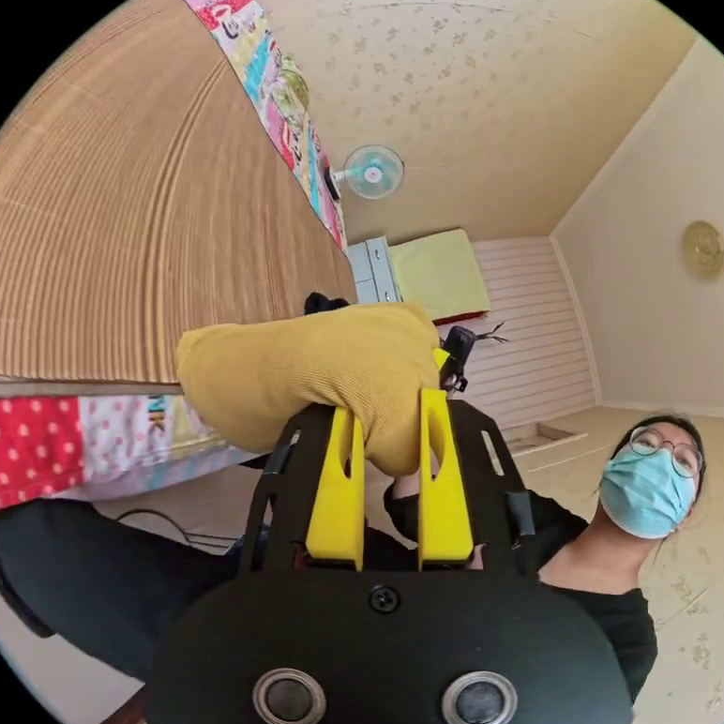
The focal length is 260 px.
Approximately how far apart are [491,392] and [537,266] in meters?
1.944

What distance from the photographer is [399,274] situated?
2924 millimetres

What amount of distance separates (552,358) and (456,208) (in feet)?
7.469

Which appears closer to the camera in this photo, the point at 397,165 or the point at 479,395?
the point at 397,165

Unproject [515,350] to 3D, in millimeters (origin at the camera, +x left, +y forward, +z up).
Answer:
(-1953, 3032, 192)

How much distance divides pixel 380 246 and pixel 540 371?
255.9 cm

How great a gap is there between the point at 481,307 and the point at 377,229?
4.715 feet

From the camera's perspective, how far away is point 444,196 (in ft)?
7.719

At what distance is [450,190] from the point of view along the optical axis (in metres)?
2.270

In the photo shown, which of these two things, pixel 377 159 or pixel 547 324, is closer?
pixel 377 159

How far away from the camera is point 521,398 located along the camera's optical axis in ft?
9.730

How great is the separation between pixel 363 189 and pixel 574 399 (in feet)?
11.657

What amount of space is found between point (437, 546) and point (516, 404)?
353.3cm

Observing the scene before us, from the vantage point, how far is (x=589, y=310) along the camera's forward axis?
2704 mm

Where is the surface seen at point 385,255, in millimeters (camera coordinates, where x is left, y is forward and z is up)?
(-238, 2812, 1178)

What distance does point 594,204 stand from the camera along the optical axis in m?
1.995

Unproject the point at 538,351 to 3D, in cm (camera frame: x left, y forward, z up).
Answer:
(-230.8, 298.8, 19.8)

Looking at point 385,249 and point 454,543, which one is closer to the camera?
point 454,543

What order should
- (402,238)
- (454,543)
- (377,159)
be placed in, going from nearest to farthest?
(454,543) → (377,159) → (402,238)

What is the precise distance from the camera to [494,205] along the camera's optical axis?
8.258 feet

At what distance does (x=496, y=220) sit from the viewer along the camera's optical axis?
2.784 m

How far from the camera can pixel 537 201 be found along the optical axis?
239.2 cm

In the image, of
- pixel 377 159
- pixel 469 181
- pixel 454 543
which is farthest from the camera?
pixel 469 181
